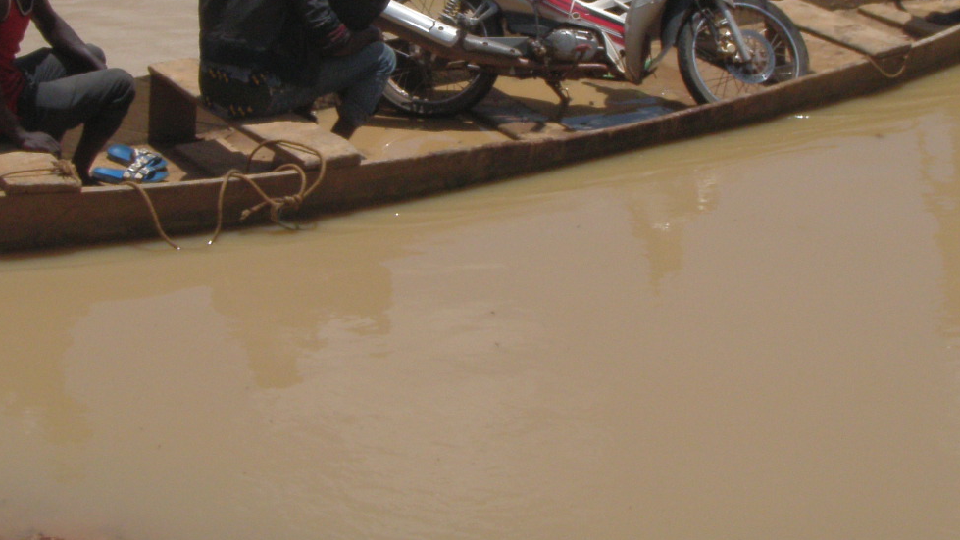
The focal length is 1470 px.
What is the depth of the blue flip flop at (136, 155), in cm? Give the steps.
Opposite edges: (106, 150), (166, 164)
Real span ≈ 23.2 cm
Apparent span = √((166 − 106)² + (164 − 150)²) = 62 px
Distance = focal length × real span ÷ apparent span = 1470 × 23.2 ÷ 62 = 550.1 cm
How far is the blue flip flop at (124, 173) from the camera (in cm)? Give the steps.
Opposite edges: (89, 173), (168, 171)
Real span ≈ 28.6 cm
Apparent span = √((168 − 89)² + (173 − 171)²) = 79 px
Distance = focal length × real span ÷ apparent span = 1470 × 28.6 ÷ 79 = 532.2 cm
